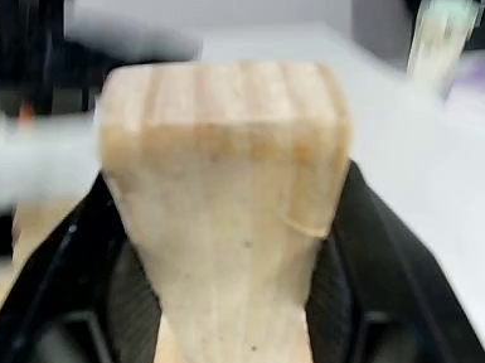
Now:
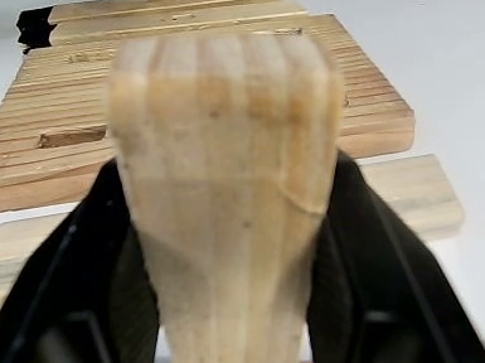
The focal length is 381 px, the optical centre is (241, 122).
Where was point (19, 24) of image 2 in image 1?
out of view
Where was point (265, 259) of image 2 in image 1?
moved
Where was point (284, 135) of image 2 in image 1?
moved
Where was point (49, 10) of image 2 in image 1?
[15, 222]
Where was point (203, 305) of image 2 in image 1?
moved
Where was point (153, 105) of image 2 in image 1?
moved
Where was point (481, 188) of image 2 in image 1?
out of view
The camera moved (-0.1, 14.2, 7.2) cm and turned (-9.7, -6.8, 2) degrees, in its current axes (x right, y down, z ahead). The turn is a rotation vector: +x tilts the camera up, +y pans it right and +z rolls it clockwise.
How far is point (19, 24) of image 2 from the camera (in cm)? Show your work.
Same point in image 1: out of view, so can't triangulate
Estimated depth ≈ 34.2 cm
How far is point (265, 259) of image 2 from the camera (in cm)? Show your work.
Same point in image 1: it moved, so can't triangulate
Estimated depth ≈ 6.5 cm
